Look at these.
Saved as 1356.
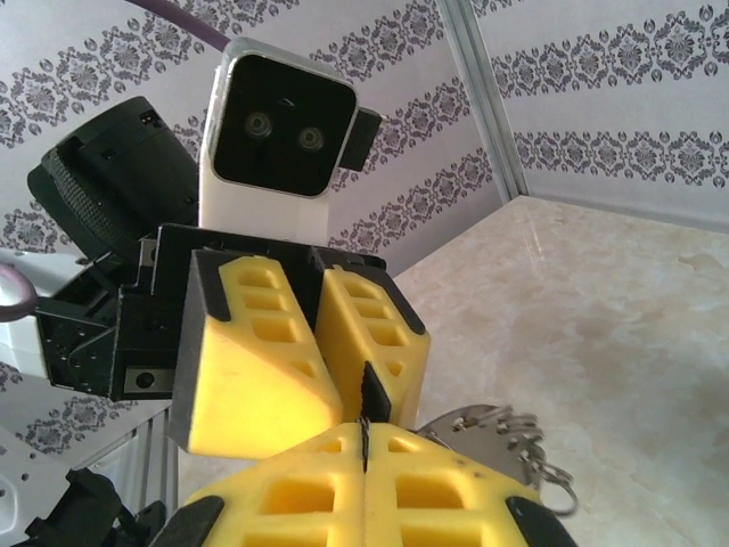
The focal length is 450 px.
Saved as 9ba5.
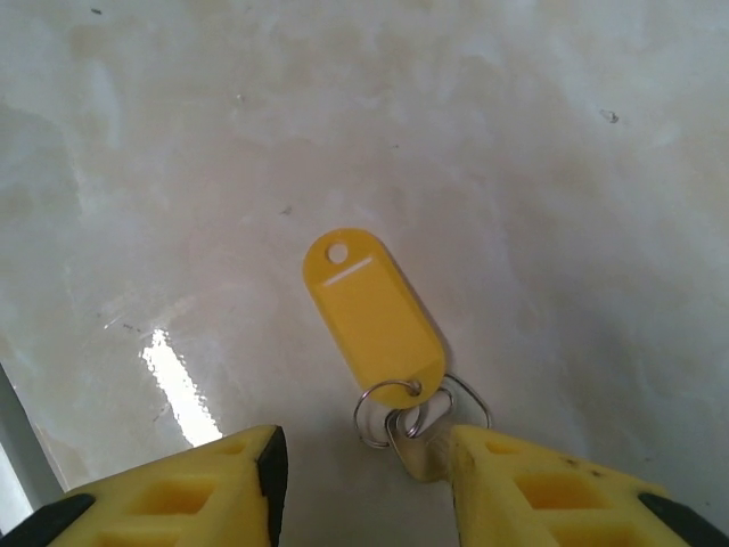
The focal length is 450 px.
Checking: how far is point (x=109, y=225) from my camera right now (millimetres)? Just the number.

119

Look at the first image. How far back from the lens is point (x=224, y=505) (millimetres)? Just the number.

62

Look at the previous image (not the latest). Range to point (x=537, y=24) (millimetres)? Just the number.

627

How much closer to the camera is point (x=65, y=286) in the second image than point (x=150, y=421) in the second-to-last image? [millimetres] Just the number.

618

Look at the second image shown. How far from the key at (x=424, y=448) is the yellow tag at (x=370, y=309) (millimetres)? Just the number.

36

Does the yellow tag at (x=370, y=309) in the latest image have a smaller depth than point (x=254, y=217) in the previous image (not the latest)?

yes

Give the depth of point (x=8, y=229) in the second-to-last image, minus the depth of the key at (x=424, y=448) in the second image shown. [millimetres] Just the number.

489

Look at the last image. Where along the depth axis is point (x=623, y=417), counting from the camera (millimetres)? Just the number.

110

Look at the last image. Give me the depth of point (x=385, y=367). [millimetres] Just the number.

106

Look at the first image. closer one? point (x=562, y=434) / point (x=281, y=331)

point (x=281, y=331)

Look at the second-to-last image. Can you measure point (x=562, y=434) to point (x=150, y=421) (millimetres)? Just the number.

634

